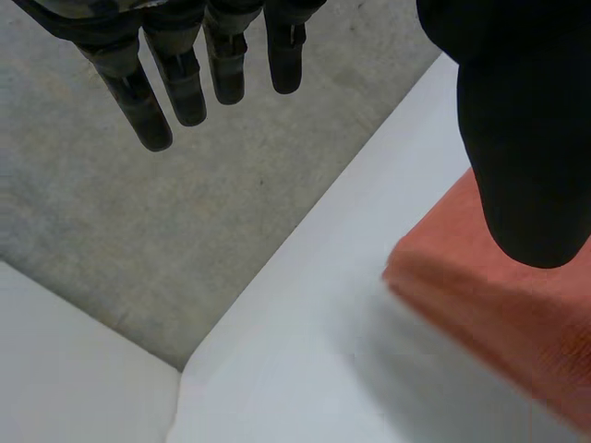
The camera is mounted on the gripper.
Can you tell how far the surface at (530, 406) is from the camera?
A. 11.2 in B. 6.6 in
B
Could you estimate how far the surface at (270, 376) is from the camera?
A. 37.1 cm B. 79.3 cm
A
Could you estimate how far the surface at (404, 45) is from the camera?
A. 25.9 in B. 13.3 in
A
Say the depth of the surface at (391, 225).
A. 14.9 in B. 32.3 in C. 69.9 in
A
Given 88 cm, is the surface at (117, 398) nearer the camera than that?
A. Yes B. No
A
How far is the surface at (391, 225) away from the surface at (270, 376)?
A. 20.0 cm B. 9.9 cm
A
